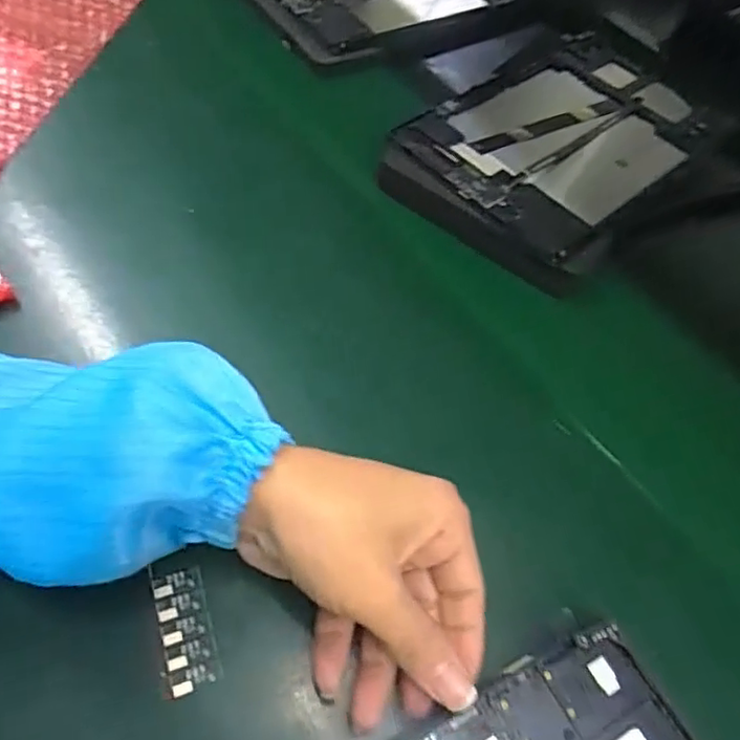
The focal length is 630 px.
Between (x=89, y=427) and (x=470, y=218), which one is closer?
(x=89, y=427)

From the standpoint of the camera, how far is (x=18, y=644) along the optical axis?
0.258 meters

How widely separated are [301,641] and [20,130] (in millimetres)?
368

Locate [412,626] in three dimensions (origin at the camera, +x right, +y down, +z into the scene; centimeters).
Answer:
(1.5, 9.3, 23.0)

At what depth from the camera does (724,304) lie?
0.423 meters

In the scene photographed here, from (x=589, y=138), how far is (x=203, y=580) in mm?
389

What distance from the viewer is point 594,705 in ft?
0.814

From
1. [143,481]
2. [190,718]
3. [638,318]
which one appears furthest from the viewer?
[638,318]

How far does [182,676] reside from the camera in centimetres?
25.9

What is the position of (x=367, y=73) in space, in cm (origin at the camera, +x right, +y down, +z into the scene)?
(-0.2, -23.3, 50.0)

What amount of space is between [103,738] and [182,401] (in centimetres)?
13.7

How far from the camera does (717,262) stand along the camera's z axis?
1.435 ft

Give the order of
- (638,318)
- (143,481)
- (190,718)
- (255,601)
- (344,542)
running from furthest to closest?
(638,318) > (255,601) > (190,718) > (344,542) > (143,481)

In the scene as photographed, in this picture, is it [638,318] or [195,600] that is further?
[638,318]

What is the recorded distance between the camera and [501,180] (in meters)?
0.412

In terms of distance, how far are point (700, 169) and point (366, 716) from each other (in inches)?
16.70

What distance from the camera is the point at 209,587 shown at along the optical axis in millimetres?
278

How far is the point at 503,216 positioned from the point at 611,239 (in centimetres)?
7.3

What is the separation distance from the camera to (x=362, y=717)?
0.802 ft

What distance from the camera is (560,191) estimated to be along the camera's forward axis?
1.370ft

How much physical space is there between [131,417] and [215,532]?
55 mm

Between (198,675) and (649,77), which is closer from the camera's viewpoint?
(198,675)

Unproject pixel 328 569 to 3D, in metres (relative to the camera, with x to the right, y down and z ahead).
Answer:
(-0.015, 0.071, 0.225)
